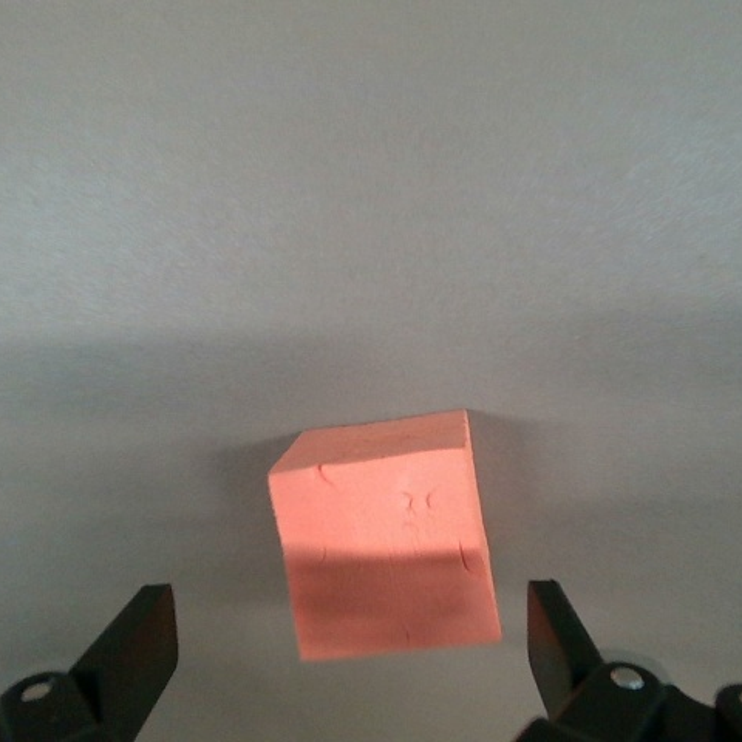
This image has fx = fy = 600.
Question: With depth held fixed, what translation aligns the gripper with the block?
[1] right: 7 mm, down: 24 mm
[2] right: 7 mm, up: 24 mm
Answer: 2

